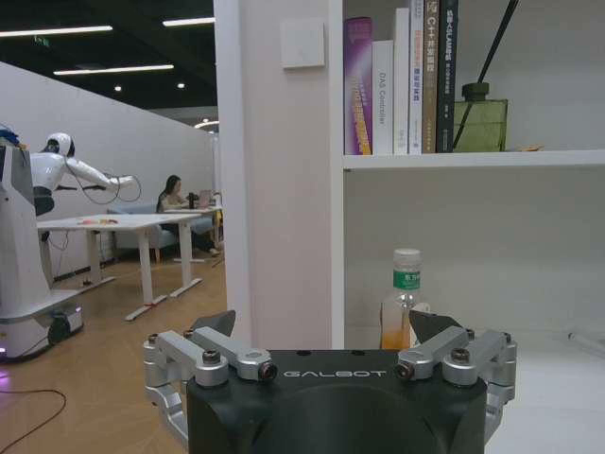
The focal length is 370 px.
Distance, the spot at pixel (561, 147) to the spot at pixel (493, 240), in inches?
approx 8.4 in
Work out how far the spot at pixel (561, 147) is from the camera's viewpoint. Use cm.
Its depth is about 69.9 cm.
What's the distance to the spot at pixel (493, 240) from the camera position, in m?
That's 0.740 m.
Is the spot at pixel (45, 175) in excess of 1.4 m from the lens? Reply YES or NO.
YES
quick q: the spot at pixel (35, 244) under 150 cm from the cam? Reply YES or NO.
NO
